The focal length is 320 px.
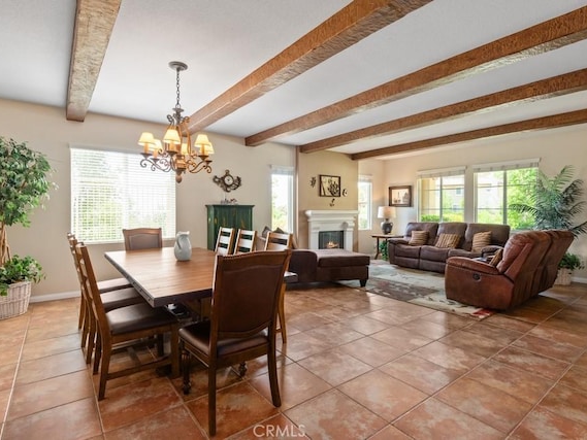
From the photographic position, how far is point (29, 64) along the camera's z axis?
2.97 m

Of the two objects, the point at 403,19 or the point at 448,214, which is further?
the point at 448,214

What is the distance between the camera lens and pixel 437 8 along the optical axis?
7.13 ft

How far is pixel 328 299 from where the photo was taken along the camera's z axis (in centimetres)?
428

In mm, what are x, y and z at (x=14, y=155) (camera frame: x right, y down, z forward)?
(-3111, -726, 3517)

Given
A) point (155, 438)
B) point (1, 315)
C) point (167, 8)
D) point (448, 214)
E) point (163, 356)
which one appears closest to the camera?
point (155, 438)

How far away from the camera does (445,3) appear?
2.12 meters

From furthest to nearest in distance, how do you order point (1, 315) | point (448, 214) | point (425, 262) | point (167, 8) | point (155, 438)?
point (448, 214) > point (425, 262) > point (1, 315) > point (167, 8) > point (155, 438)

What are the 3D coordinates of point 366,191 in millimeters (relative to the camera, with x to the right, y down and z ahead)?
(1973, -779, 8571)

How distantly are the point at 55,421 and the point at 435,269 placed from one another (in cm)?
599

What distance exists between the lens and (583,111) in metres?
4.41

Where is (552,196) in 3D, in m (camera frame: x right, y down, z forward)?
(4.39, -0.40, 5.42)

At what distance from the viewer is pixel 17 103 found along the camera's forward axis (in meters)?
3.98

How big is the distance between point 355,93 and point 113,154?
354cm

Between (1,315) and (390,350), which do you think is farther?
(1,315)

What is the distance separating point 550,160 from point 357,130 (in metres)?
3.65

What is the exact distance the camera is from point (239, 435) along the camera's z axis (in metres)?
1.70

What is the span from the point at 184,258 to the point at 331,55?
2.21 meters

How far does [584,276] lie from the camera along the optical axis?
5.50m

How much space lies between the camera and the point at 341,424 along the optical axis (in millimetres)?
1799

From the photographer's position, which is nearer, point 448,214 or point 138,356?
point 138,356

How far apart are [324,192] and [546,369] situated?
5.27 meters

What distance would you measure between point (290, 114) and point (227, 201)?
196 cm
